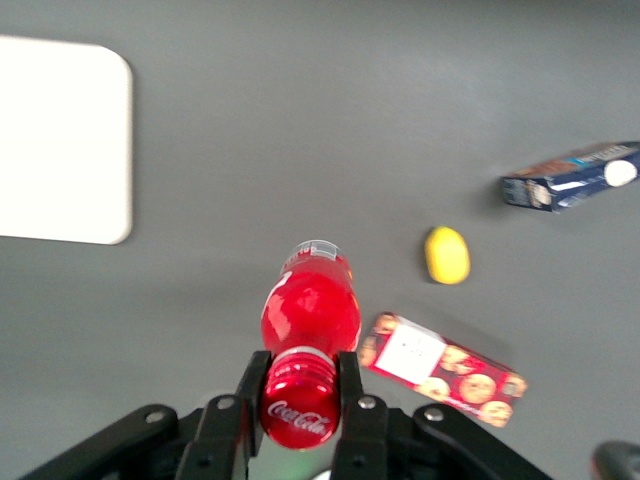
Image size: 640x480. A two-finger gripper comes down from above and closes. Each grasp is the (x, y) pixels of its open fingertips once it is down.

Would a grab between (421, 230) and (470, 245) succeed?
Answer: Yes

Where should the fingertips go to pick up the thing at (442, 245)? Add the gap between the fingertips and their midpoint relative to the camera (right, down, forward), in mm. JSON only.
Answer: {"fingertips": [[418, 254], [467, 252]], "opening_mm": 72, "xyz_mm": [173, 19, 562]}

